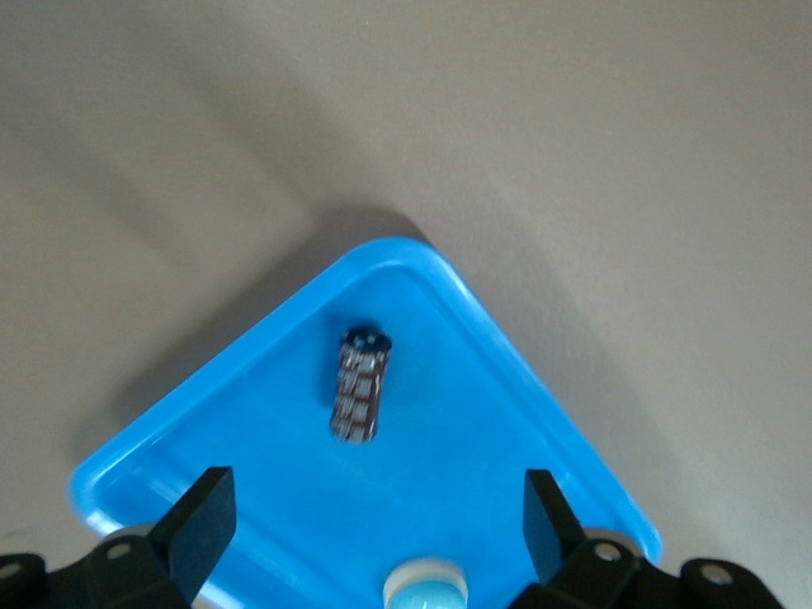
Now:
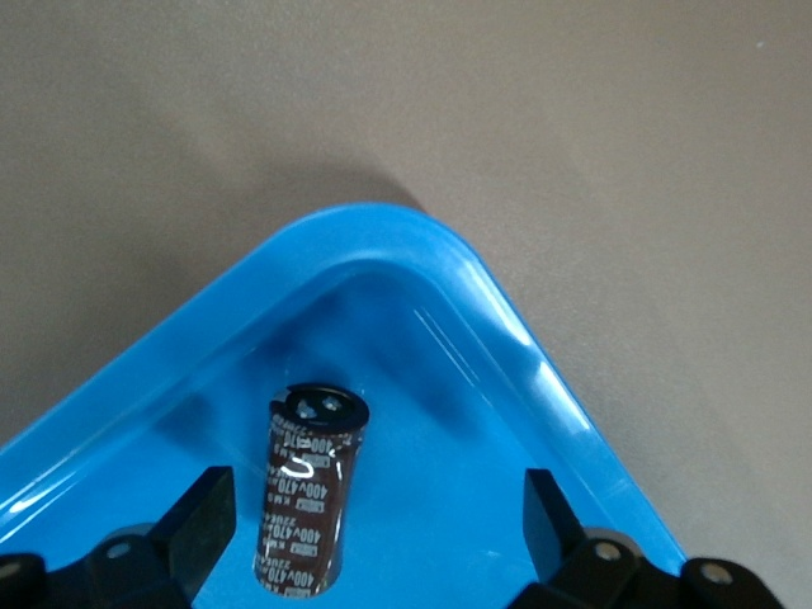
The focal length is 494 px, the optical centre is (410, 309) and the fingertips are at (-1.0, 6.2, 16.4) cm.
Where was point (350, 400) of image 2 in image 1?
[382, 336]
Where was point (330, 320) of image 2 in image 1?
[369, 293]
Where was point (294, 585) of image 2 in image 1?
[354, 435]
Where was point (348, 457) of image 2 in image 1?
[381, 368]
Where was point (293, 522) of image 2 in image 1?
[353, 401]
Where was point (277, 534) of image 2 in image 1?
[344, 407]
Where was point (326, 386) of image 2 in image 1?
[369, 328]
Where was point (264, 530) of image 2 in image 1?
[337, 406]
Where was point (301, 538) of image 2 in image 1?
[357, 410]
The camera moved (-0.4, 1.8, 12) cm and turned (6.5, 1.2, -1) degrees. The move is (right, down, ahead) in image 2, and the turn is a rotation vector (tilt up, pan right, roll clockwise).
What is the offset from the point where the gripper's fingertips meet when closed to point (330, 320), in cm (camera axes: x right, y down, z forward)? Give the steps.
In image 1: (369, 293)
Lens distortion: small
Corrected for the turn = (369, 293) rotated by (-6.5, -1.2, 1) degrees = (358, 348)
Shift in x = 358 - 330 = 28 px
Pixels from centre = 358 - 410 = -52 px
Depth = (focal length * move right - pixels from centre * move ahead) / shift = (494 * (-0.4) - (-52) * 12) / 28 = (-197.6 - (-624)) / 28 = 426.4 / 28 = 15.2 cm
Right of the camera = (x - centre x) * depth / focal length = (330 - 410) * 15.2 / 494 = -2.5 cm
Down from the camera = (y - centre y) * depth / focal length = (320 - 309) * 15.2 / 494 = 0.3 cm
From the fingertips = (right, down, depth) - fingertips = (-2.5, 0.3, 15.2) - (-1.0, 6.2, 16.4) = (-1.5, -5.9, -1.2) cm
Between the fingers? no
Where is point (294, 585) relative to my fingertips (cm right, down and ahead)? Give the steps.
In image 1: (354, 435)
Lens distortion: small
Corrected for the turn = (354, 435) rotated by (-6.5, -1.2, 1) degrees = (338, 496)
Shift in y = 496 - 585 = -89 px
Pixels from centre = 496 - 309 = 187 px
Depth = (focal length * move down - pixels from centre * move ahead) / shift = (494 * 1.8 - 187 * 12) / (-89) = (889.2 - 2244) / (-89) = -1354.8 / (-89) = 15.2 cm
Right of the camera = (x - centre x) * depth / focal length = (294 - 410) * 15.2 / 494 = -3.6 cm
Down from the camera = (y - centre y) * depth / focal length = (585 - 309) * 15.2 / 494 = 8.5 cm
From the fingertips = (right, down, depth) - fingertips = (-3.6, 8.5, 15.2) - (-1.0, 6.2, 16.4) = (-2.6, 2.3, -1.2) cm
Between the fingers? no
